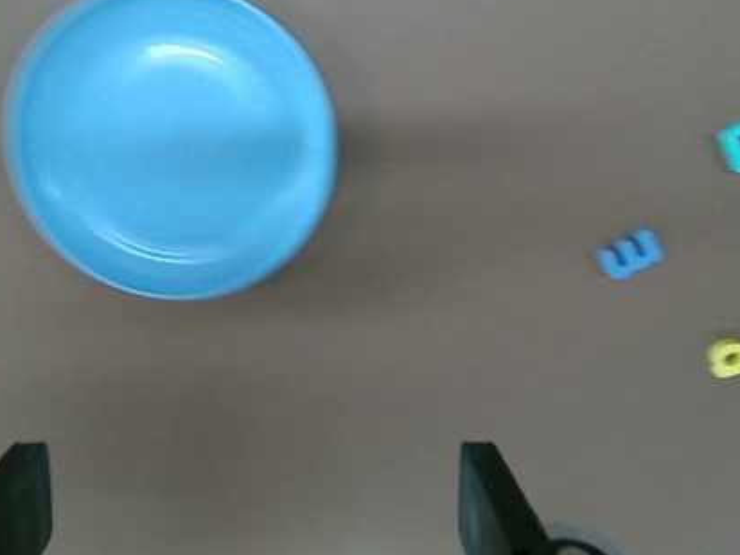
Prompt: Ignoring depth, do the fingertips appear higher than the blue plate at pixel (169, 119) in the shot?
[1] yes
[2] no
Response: [2]

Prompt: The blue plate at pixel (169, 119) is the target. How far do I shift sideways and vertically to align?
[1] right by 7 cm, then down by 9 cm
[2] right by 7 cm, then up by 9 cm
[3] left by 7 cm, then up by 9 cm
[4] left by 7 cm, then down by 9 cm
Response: [3]

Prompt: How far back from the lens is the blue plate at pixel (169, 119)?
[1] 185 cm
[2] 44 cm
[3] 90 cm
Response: [2]

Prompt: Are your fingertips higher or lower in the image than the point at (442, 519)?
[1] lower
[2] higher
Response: [2]

